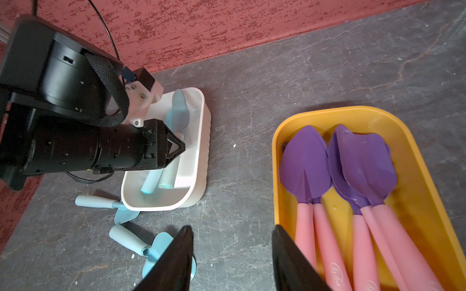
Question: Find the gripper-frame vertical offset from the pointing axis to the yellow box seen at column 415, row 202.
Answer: For the arm to point straight at the yellow box seen at column 415, row 202, its up/down shift in the gripper frame is 5.6 centimetres down.

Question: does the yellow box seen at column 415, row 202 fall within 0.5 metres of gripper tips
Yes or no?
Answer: yes

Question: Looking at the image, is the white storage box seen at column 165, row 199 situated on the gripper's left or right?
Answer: For the white storage box seen at column 165, row 199, it's left.

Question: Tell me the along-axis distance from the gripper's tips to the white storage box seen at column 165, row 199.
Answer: About 19.7 centimetres along the axis.

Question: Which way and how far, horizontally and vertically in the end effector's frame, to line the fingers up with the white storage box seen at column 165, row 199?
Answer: To line the gripper up with the white storage box seen at column 165, row 199 in its own frame, it should move 13.8 centimetres left and 16.9 centimetres down.

